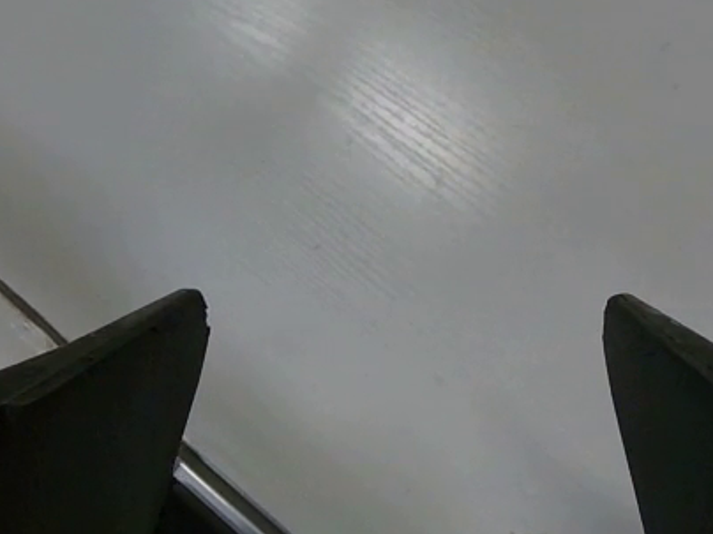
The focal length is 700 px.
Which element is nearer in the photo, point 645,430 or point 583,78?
point 645,430

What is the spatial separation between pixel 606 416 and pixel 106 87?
351mm

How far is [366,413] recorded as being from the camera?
38.6 cm

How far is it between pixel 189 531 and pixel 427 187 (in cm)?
23.3

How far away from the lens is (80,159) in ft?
1.454

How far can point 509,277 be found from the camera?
0.364m

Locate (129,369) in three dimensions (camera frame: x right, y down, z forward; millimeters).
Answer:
(-36, 16, 118)

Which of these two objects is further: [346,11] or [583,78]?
[346,11]

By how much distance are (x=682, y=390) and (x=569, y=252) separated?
264 mm

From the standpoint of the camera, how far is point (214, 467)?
1.353 ft

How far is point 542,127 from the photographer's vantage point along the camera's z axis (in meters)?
0.360

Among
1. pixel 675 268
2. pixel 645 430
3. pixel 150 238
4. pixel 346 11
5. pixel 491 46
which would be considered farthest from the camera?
pixel 150 238

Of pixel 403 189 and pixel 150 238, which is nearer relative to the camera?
pixel 403 189

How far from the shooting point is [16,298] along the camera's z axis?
45.3cm

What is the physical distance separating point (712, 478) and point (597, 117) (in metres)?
0.294

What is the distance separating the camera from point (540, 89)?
1.182ft

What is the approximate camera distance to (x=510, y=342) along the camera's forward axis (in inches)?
14.31

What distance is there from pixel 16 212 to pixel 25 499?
1.340 ft

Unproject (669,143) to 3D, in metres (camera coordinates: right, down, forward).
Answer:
(0.162, -0.064, 0.340)

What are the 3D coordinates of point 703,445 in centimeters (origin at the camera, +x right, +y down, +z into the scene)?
(4.8, 2.5, 9.3)

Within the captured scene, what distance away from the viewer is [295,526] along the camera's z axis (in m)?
0.397

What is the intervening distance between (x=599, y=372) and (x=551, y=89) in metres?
0.152

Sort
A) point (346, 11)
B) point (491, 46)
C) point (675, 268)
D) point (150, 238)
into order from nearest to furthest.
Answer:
1. point (675, 268)
2. point (491, 46)
3. point (346, 11)
4. point (150, 238)
